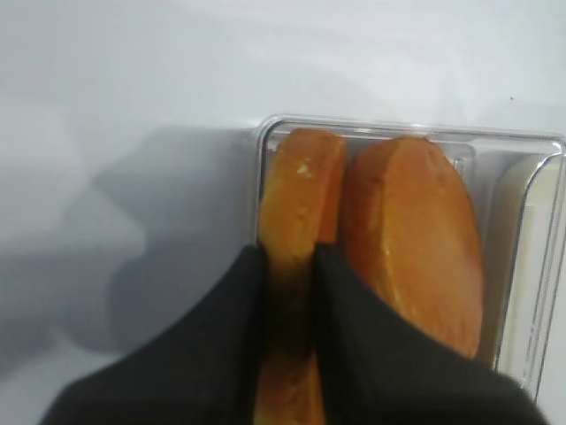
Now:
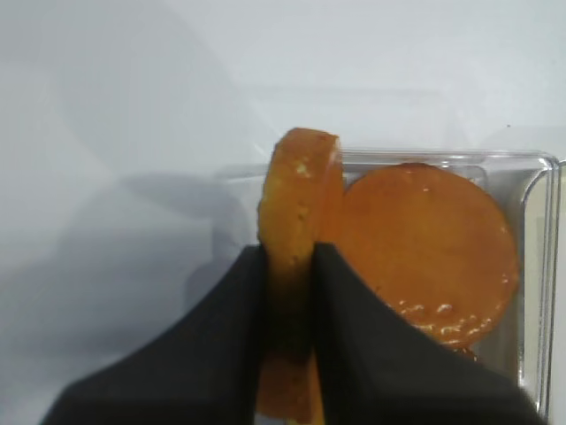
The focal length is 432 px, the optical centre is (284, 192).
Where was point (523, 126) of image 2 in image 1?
[522, 102]
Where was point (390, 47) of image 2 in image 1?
out of view
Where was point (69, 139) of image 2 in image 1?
out of view
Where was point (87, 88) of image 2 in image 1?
out of view
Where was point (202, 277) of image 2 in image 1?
[123, 264]
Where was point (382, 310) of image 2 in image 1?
on the gripper
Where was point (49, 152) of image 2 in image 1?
out of view
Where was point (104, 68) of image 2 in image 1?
out of view
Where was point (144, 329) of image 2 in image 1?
[34, 332]
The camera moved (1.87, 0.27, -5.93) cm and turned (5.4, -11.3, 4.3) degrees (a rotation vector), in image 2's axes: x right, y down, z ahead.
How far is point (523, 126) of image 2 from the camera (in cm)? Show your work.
Match in image 1: (522, 102)
Lens distortion: small
Corrected for the turn = (522, 102) rotated by (-5.4, 11.3, -4.3) degrees = (635, 111)
Shift in x = 635 - 523 = 112 px
Pixels from centre = 635 - 284 = 351 px
Depth = (focal length × move right - pixels from centre × move ahead) / shift = (432 × 1.87 - 351 × (-5.93)) / 112 = (807.84 - (-2081.43)) / 112 = 2889.27 / 112 = 25.8 cm
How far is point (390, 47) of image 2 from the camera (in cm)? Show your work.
Match in image 1: out of view, so can't triangulate
Depth ≈ 24.8 cm
